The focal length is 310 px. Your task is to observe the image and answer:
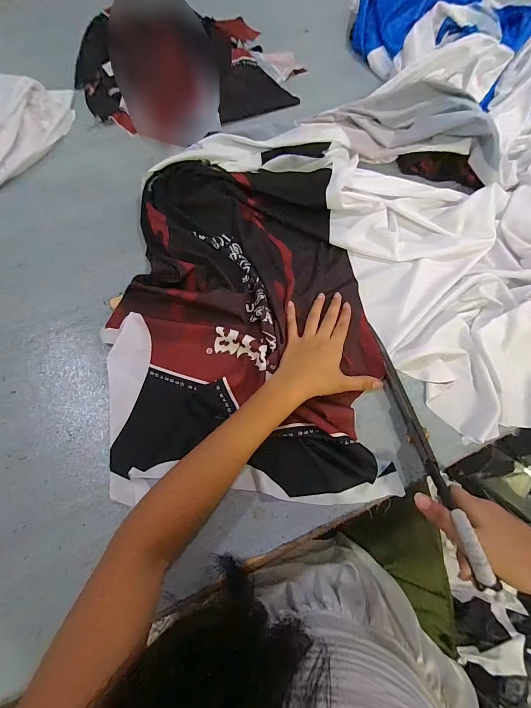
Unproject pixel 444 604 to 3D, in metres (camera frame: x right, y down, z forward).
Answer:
(0.262, 0.366, 0.455)

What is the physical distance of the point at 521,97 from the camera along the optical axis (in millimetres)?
543

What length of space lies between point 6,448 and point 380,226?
0.582 meters

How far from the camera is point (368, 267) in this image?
1.530 ft

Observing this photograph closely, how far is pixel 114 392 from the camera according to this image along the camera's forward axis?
386mm

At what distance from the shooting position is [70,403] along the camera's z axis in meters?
0.387

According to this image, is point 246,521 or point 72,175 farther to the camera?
point 72,175

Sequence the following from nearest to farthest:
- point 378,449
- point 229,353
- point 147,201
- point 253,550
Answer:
point 253,550 → point 378,449 → point 229,353 → point 147,201

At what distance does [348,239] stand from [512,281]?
0.242 meters

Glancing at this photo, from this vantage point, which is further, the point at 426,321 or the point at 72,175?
the point at 72,175

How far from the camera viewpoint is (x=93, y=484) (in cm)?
35.9

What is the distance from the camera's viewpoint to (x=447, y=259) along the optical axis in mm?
463

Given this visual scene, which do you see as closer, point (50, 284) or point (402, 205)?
point (50, 284)

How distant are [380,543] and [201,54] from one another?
37.11 inches

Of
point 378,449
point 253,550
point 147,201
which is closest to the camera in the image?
point 253,550

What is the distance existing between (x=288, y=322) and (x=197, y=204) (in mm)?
246

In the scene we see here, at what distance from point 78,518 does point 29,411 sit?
14.4 centimetres

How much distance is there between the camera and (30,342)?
1.362 ft

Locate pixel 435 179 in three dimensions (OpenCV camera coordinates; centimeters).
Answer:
(29.3, -30.0, 53.5)

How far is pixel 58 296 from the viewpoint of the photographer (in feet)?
1.432

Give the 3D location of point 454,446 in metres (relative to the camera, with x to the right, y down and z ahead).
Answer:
(0.231, 0.113, 0.379)

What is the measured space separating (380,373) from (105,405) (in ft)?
1.147

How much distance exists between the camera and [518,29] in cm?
56.4
